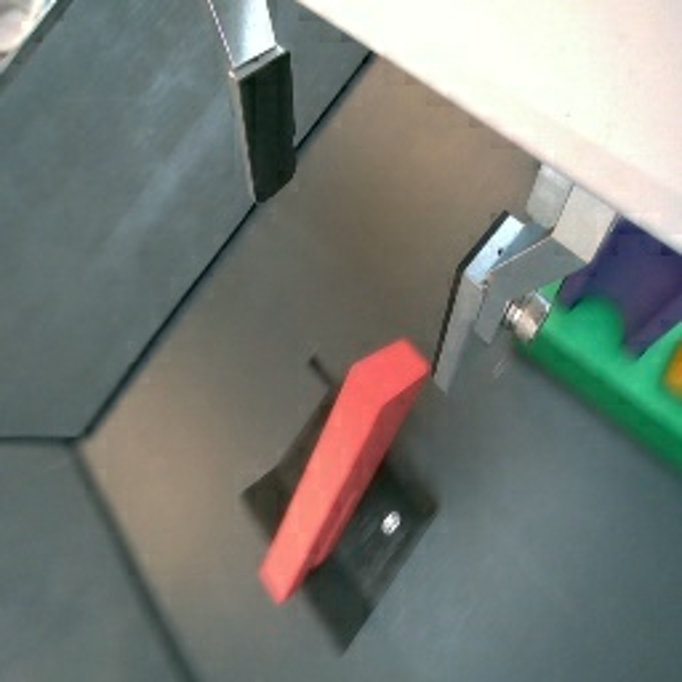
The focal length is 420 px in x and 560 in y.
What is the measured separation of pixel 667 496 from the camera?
30.3cm

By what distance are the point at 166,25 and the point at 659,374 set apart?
45.9 cm

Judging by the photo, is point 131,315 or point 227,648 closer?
point 227,648

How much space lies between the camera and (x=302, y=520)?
26.8 cm

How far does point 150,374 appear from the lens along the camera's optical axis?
429mm

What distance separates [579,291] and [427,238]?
14.5 centimetres

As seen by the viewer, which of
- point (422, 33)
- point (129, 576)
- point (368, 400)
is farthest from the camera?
point (129, 576)

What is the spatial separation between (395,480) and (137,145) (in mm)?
334

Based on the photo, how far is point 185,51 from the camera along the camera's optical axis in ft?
1.294

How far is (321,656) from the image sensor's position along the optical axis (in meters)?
0.333

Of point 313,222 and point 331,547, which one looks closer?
point 331,547

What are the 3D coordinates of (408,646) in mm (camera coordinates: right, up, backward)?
(59, -178, -321)

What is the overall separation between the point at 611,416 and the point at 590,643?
125mm

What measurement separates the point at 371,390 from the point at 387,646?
0.190 metres

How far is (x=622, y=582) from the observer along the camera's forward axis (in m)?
0.298

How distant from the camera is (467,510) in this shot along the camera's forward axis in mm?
333

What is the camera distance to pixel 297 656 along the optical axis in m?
0.337

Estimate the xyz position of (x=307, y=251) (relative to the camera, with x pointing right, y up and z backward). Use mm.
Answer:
(-26, 68, -419)

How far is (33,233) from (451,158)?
0.399m

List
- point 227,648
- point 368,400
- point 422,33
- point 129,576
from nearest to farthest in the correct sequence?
point 422,33 < point 368,400 < point 227,648 < point 129,576

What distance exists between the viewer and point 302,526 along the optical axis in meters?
0.268

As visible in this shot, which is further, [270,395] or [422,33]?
[270,395]

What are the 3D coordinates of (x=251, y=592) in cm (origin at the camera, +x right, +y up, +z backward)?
(-7.0, -16.3, -35.7)
